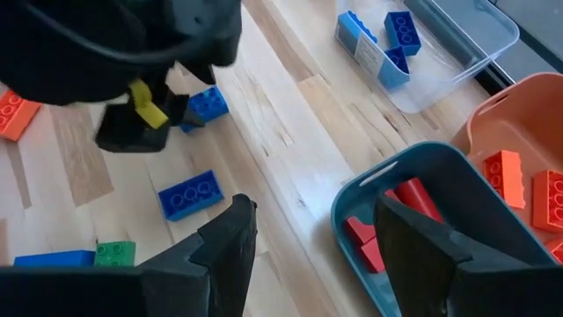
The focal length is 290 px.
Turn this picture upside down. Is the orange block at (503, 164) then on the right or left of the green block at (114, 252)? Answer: Left.
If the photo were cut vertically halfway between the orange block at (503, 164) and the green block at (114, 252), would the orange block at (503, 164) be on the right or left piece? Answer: Right.
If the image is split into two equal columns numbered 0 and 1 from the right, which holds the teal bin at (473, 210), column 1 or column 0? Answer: Column 0.
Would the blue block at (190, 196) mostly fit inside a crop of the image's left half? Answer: Yes.
